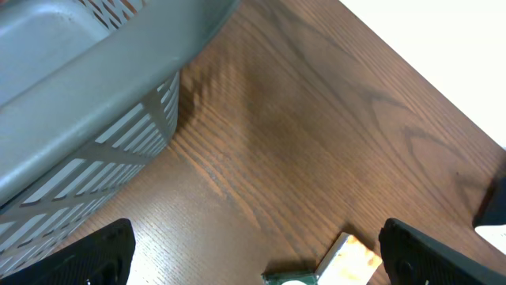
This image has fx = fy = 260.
Would you need to slide right to line up with the grey slatted basket at (95, 71)? (Y/N) N
From the tips of the fingers, how far forward along the approach axis is the grey slatted basket at (95, 71)? 0.010 meters
How much do I need to move up or down, in my own frame, to center the gripper on the grey slatted basket at (95, 71)? Up: 0.057 meters
